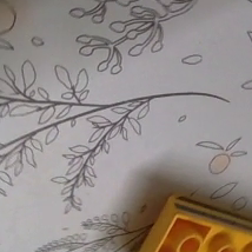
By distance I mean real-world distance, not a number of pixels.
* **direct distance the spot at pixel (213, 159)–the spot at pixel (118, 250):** 4.6 cm
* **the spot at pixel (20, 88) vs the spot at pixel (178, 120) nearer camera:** The spot at pixel (20, 88)
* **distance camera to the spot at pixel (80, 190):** 14.6 cm
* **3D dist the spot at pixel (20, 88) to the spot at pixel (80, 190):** 3.9 cm
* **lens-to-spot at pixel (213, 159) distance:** 16.1 cm
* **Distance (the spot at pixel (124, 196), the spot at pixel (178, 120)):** 3.1 cm
